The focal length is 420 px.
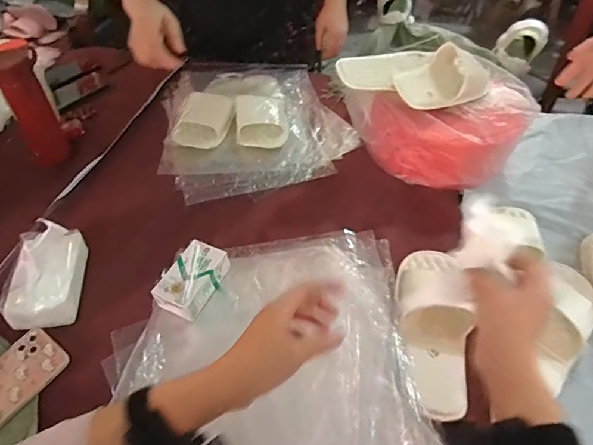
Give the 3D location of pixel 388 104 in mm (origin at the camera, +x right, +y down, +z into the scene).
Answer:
(156, -205, 731)

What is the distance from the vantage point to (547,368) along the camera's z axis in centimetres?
58.2

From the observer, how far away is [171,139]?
2.710 ft

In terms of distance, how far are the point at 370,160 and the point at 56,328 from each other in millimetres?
585

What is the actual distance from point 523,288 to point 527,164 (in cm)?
50.3

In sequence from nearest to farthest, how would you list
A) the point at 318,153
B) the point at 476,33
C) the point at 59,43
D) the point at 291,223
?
the point at 291,223, the point at 318,153, the point at 59,43, the point at 476,33

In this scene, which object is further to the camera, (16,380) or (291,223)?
(291,223)

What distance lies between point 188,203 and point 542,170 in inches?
25.99

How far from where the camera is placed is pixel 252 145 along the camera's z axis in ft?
2.751

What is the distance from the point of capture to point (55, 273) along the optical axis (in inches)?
22.52

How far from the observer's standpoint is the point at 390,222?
28.86 inches

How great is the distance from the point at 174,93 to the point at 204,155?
0.682ft

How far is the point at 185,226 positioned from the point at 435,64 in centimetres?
52.9

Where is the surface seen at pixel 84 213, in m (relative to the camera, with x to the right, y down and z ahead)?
(-0.374, -0.016, 0.724)

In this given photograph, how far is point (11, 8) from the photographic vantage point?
1430 mm

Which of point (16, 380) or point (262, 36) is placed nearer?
point (16, 380)

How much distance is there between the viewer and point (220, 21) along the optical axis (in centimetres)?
99.4

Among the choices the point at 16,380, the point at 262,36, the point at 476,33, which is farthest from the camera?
the point at 476,33

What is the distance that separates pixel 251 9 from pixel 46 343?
0.839 meters

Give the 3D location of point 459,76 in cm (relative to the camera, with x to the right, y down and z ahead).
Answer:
(30.0, -27.2, 79.0)

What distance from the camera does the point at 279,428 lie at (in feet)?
1.654

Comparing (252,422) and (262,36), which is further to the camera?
(262,36)

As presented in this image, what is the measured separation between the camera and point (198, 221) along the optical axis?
0.702m
